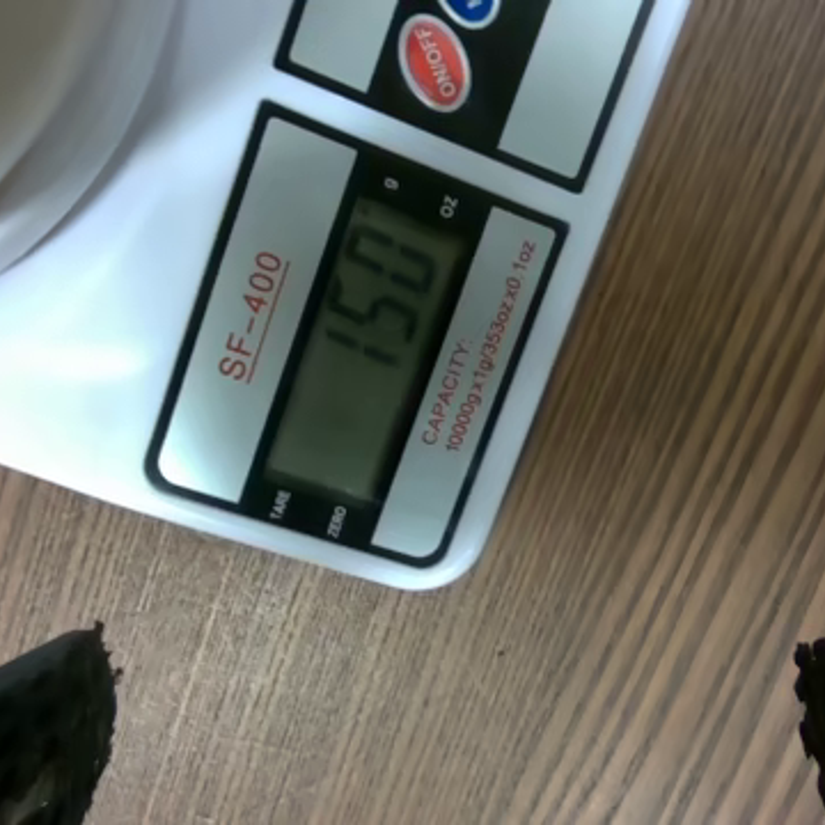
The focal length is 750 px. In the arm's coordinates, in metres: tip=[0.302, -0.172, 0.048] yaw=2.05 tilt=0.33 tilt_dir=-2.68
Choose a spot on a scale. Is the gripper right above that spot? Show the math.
Scale: pixel (85, 393)
Going straight down, the gripper lands at: (470, 564)
Gap right in the picture ≈ -0.065 m
Gap up in the picture ≈ 0.033 m
Picture right, in the arm's axes = (cos(yaw), sin(yaw)) = (cos(2.05), sin(2.05)) = (-0.461, 0.887)
Picture up, in the arm's axes = (-sin(yaw), cos(yaw)) = (-0.887, -0.461)
Move = gap right · picture right + gap up · picture up = -0.065 · (-0.461, 0.887) + 0.033 · (-0.887, -0.461) = (0.001, -0.073) m
Goal = tip + move = (0.302, -0.172) + (0.001, -0.073) = (0.303, -0.245) m
Distance to move = √(0.001² + (-0.073)²) = 0.073 m
Lined up (within 0.02 m)? 0.073 ≥ 0.02, so no
